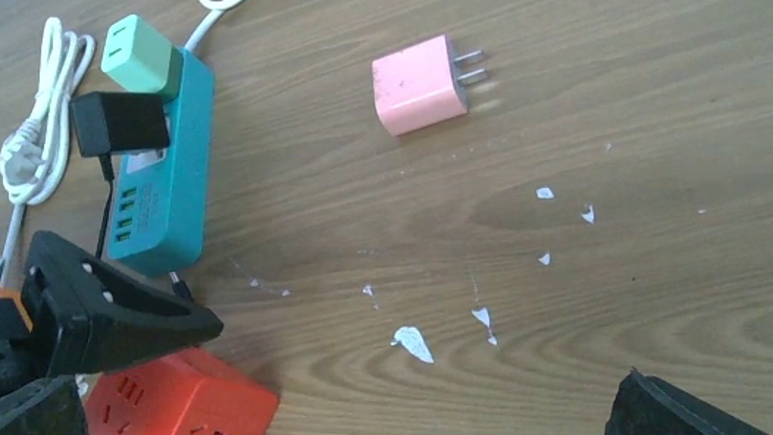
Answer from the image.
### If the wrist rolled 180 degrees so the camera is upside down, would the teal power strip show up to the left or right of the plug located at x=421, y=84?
right

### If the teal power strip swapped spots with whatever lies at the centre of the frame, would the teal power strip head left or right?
right

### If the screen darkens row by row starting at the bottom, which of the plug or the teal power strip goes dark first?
the teal power strip

